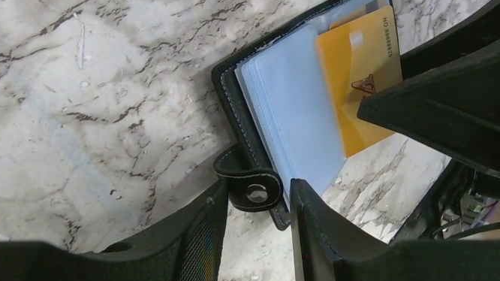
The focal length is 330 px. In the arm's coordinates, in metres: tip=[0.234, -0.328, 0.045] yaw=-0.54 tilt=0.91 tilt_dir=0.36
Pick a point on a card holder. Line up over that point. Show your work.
Card holder: at (259, 194)
Going straight down, the gripper lands at: (259, 185)
Error right in the image ≈ 0.000 m
Error up in the image ≈ -0.004 m
Image right, in the arm's axes = (cos(yaw), sin(yaw)) = (cos(-0.54), sin(-0.54)) = (0.858, -0.514)
Image up, in the arm's axes = (-sin(yaw), cos(yaw)) = (0.514, 0.858)
Move = error right · image right + error up · image up = 0.000 · (0.858, -0.514) + (-0.004) · (0.514, 0.858) = (-0.002, -0.003) m
Goal = tip + move = (0.234, -0.328) + (-0.002, -0.003) = (0.232, -0.331) m
Distance to move = √((-0.002)² + (-0.003)²) = 0.004 m
Already lined up (within 0.02 m)? 0.004 < 0.02, so yes
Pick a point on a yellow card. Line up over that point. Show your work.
Yellow card: at (359, 51)
Going straight down, the gripper lands at: (259, 185)
Error right in the image ≈ 0.083 m
Error up in the image ≈ 0.065 m
Image right, in the arm's axes = (cos(yaw), sin(yaw)) = (cos(-0.54), sin(-0.54)) = (0.858, -0.514)
Image up, in the arm's axes = (-sin(yaw), cos(yaw)) = (0.514, 0.858)
Move = error right · image right + error up · image up = 0.083 · (0.858, -0.514) + 0.065 · (0.514, 0.858) = (0.105, 0.013) m
Goal = tip + move = (0.234, -0.328) + (0.105, 0.013) = (0.339, -0.315) m
Distance to move = √(0.105² + 0.013²) = 0.106 m
Already lined up (within 0.02 m)? 0.106 ≥ 0.02, so no
